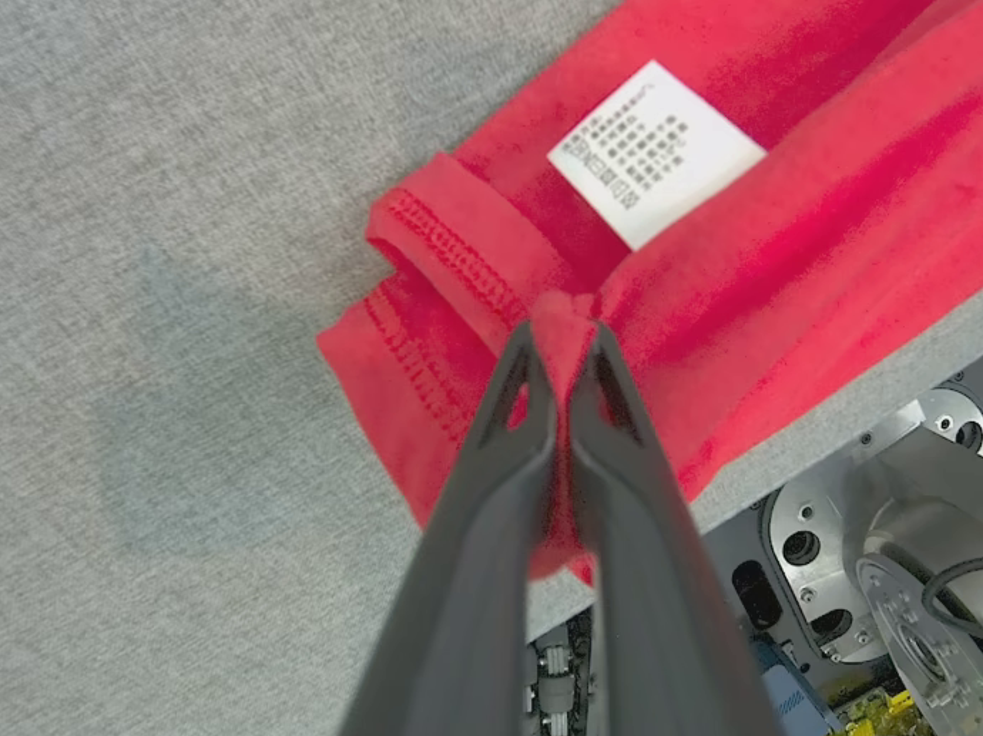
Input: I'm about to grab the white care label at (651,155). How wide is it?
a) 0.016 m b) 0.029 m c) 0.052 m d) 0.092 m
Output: b
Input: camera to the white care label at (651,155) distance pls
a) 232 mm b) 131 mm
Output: b
